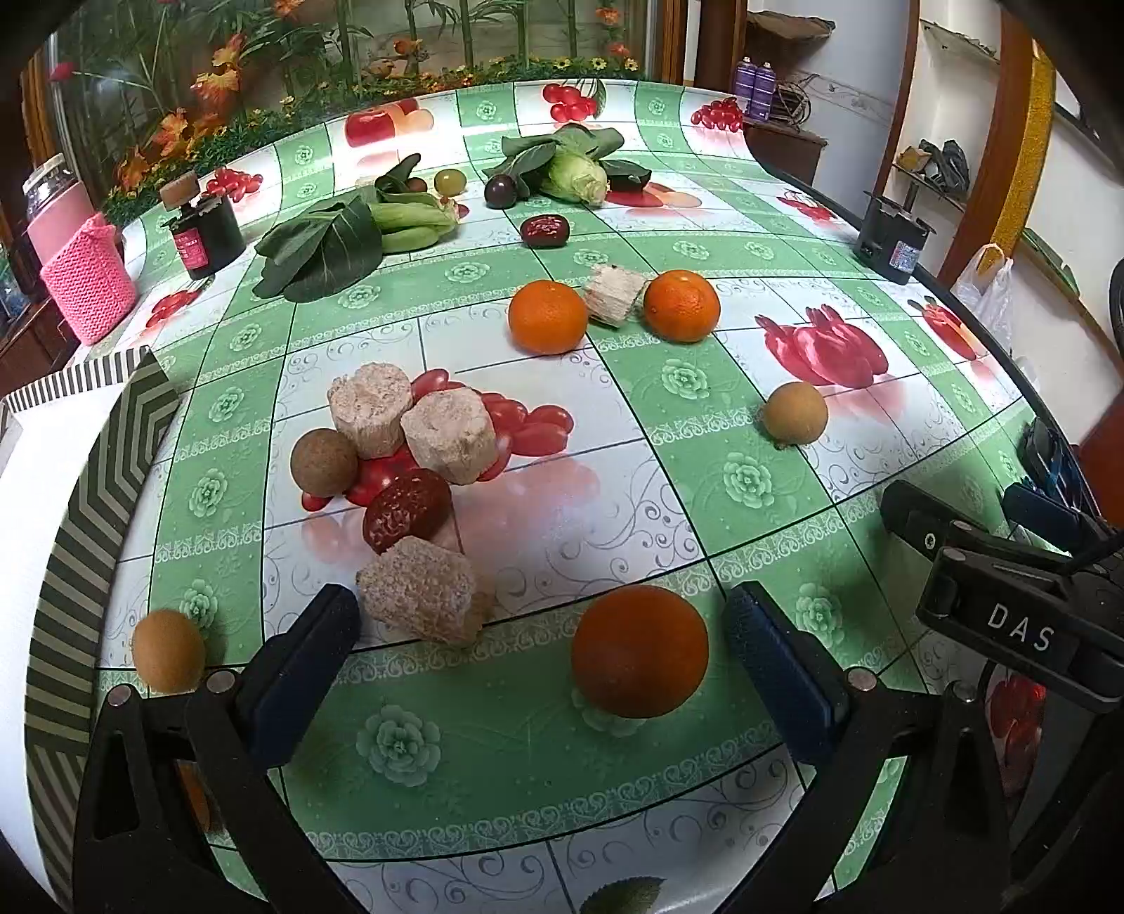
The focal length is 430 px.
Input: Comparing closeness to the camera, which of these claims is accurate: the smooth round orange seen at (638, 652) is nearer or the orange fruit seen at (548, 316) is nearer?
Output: The smooth round orange is nearer.
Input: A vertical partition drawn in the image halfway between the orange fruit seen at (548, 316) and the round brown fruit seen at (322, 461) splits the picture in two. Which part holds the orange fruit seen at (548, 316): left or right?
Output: Right.
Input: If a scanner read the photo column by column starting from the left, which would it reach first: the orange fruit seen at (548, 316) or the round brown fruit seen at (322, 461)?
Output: The round brown fruit.
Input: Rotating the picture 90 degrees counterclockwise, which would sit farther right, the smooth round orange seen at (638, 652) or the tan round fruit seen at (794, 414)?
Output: The smooth round orange.
